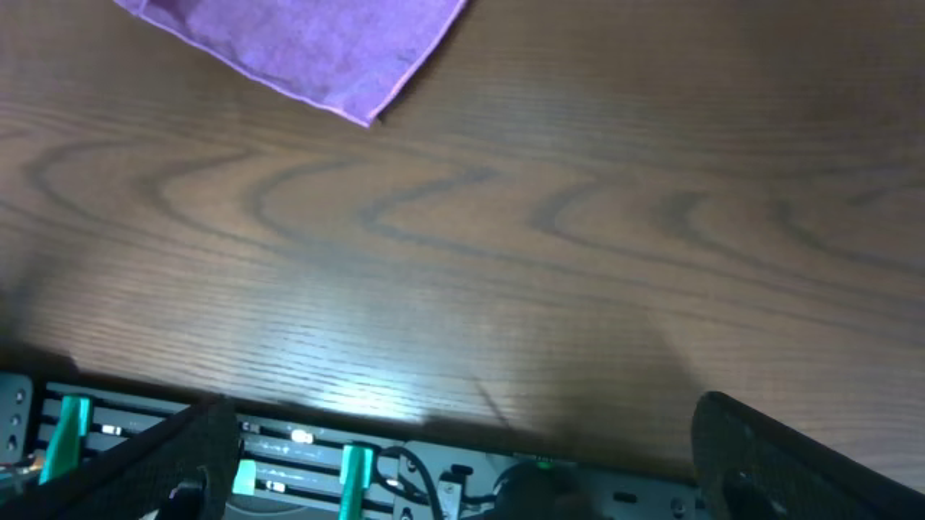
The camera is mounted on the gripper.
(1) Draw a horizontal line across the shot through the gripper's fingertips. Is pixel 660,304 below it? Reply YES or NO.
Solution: NO
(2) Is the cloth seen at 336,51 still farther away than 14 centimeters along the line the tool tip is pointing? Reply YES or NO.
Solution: YES
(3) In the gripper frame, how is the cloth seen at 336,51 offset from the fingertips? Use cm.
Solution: 10.3 centimeters to the left; 6.6 centimeters up; 34.6 centimeters forward
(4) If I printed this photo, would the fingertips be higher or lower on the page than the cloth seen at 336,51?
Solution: lower
